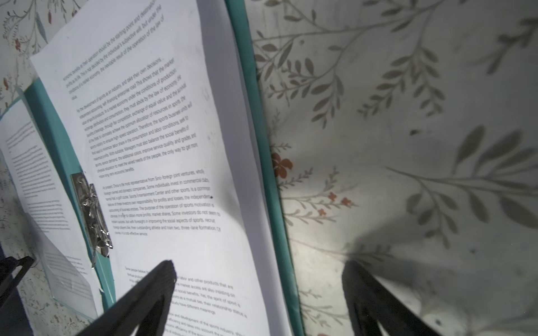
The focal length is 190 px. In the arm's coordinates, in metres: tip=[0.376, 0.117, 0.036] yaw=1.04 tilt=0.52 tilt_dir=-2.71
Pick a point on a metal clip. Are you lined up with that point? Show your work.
Metal clip: at (92, 209)
Spot straight below the gripper: (274, 244)
Gap right in the image ~ -0.212 m
Gap up in the image ~ -0.016 m, after correcting for the viewing angle (in raw pixels, the point is above the landing spot)
Image right, in the arm's axes = (cos(yaw), sin(yaw)) = (cos(1.04), sin(1.04)) = (0.506, 0.862)
Image up, in the arm's axes = (-sin(yaw), cos(yaw)) = (-0.862, 0.506)
Move = gap right * image right + gap up * image up = -0.212 * (0.506, 0.862) + (-0.016) * (-0.862, 0.506) = (-0.093, -0.191) m
Target = tip + move = (0.376, 0.117) + (-0.093, -0.191) = (0.283, -0.074) m
Length of the move = sqrt((-0.093)**2 + (-0.191)**2) = 0.212 m
Lined up (within 0.02 m)? 0.212 >= 0.02, so no
